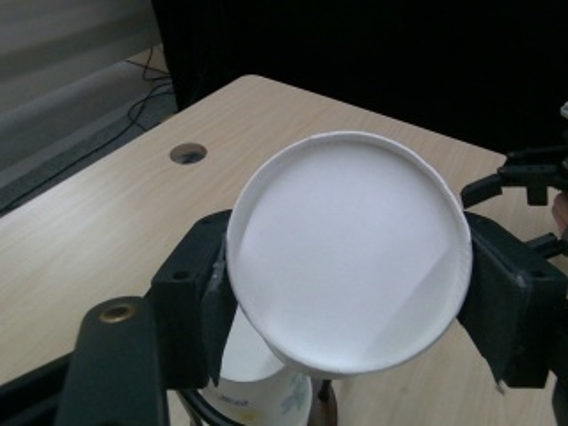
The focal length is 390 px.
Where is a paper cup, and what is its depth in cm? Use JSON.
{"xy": [350, 251], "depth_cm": 8.4}
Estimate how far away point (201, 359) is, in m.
0.071
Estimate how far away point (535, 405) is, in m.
0.305
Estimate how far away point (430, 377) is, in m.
0.318
